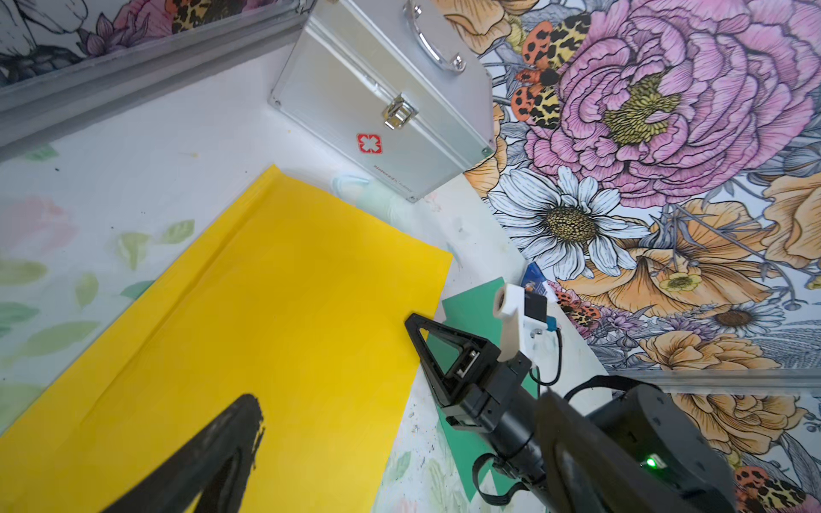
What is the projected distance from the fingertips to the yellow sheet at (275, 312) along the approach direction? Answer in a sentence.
Along the gripper's pointing direction, the yellow sheet lies ahead of the fingertips by 15.2 centimetres.

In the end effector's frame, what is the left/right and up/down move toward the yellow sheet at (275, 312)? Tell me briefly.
Shift 11.8 centimetres to the left and 8.3 centimetres down.

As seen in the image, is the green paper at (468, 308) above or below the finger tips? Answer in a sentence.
The green paper at (468, 308) appears above the finger tips in the image.

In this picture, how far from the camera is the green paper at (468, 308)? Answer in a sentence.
The z-distance from the camera to the green paper at (468, 308) is 50.0 centimetres.

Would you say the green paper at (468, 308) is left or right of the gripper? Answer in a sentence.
To reach the green paper at (468, 308), the hand has to go right.

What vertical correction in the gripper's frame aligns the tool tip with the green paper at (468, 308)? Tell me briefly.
It's 22.6 centimetres down in the gripper's frame.

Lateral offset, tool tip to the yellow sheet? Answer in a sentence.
Laterally, the yellow sheet lies away from the gripper tips by 11.8 centimetres to the left.

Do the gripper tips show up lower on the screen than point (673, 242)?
Yes.

